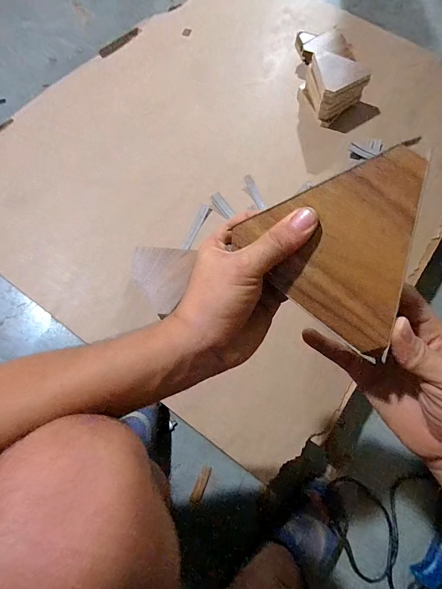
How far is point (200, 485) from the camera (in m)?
0.603
